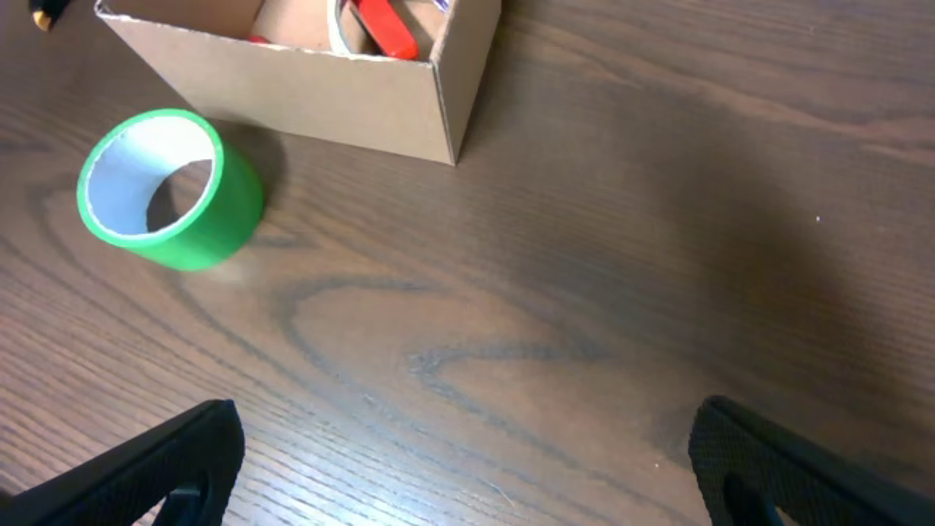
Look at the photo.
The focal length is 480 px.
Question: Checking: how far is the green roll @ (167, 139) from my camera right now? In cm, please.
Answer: 30.2 cm.

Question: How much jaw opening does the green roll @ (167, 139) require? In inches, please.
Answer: 3.9 in.

